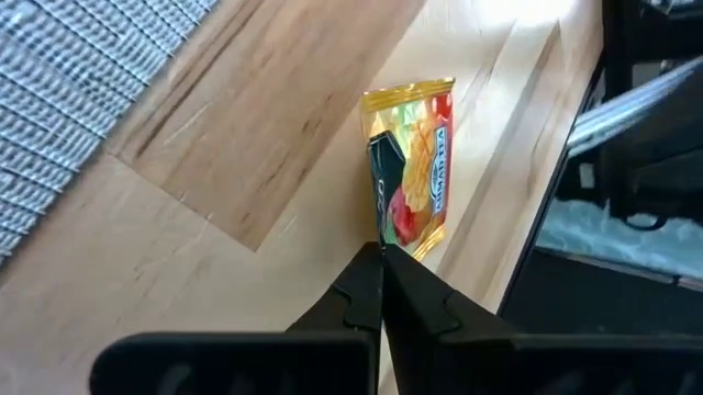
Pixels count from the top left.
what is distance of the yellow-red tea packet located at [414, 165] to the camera 0.107 metres
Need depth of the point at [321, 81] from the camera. 0.082 metres
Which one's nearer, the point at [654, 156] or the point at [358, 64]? The point at [358, 64]
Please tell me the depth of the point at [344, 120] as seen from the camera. 0.088 metres
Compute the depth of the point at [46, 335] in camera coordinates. 0.058 metres
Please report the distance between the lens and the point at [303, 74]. 0.079 metres
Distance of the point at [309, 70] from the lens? 0.079 metres
